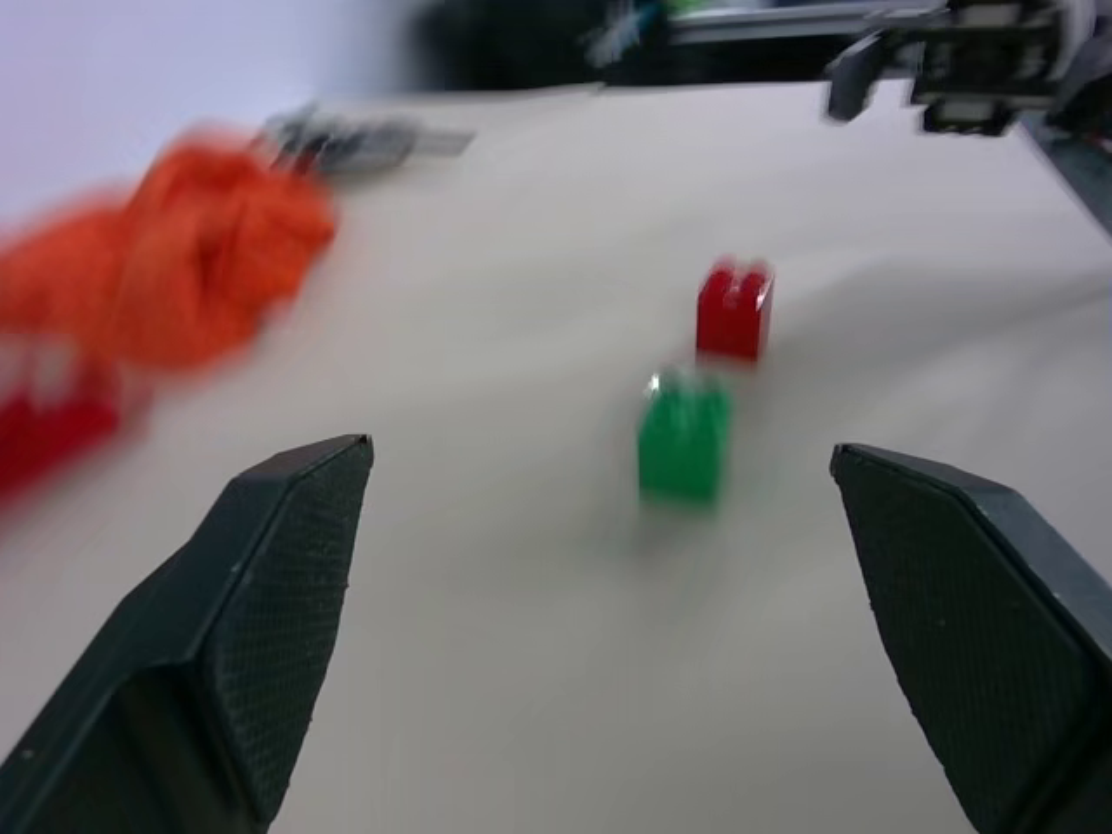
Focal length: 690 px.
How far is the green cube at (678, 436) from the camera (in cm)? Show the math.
Real size ≈ 3.3 cm
Edges: (639, 432), (727, 442)
Size in pixels = √((727 - 639)² + (442 - 432)²) = 89 px
Distance = focal length × real size / size in pixels = 690 × 3.3 / 89 = 25.6 cm
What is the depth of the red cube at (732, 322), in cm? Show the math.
Real size ≈ 4.9 cm
Edges: (728, 356), (740, 263)
Size in pixels = √((740 - 728)² + (356 - 263)²) = 94 px
Distance = focal length × real size / size in pixels = 690 × 4.9 / 94 = 36.0 cm
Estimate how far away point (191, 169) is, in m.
0.483
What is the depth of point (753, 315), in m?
0.326
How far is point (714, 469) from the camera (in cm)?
26.0
